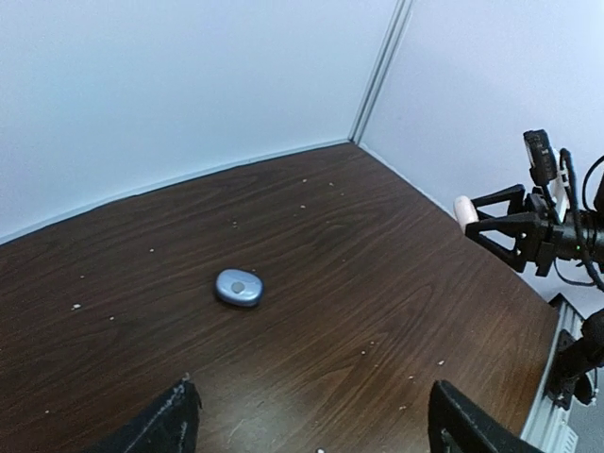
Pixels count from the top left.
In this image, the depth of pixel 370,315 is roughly 0.45 meters.
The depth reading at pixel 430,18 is 0.61 meters.
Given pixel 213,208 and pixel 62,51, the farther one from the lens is pixel 213,208.
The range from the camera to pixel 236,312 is 0.39 meters.
